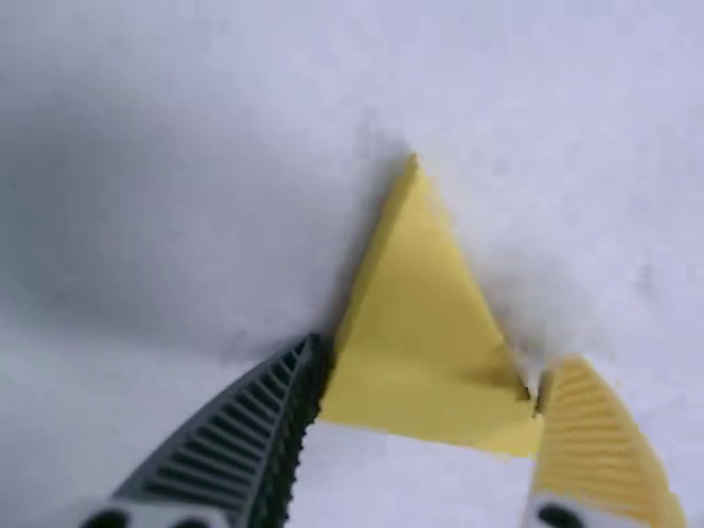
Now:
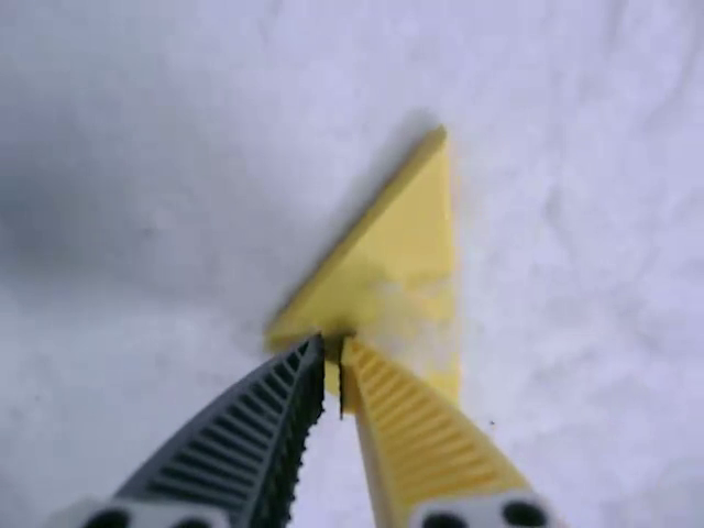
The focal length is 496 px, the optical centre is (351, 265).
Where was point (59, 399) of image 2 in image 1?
hidden
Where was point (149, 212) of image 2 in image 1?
[243, 323]
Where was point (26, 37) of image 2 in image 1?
[124, 197]
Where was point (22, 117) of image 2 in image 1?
[124, 261]
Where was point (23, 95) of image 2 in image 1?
[124, 243]
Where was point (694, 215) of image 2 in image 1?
out of view
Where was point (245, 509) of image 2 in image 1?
on the gripper
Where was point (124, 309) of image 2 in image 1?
hidden
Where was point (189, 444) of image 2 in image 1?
on the gripper
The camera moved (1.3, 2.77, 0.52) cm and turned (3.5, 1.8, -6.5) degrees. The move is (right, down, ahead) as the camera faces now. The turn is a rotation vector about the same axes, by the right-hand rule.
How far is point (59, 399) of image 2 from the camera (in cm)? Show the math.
Match in image 1: hidden, so can't triangulate
Depth by eye ~ 13.4 cm
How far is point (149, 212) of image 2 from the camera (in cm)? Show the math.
Match in image 1: (243, 323)
Lens distortion: small
Without the rotation = (243, 323) rotated by (-3.5, -1.8, 6.5) degrees = (218, 341)
Parallax in y = 341 - 212 = 129 px
Pixels from centre = 341 - 265 = 76 px
Depth = (focal length * move down - pixels from centre * move ahead) / parallax = (496 * 2.77 - 76 * 0.52) / 129 = (1373.92 - 39.52) / 129 = 1334.4 / 129 = 10.3 cm
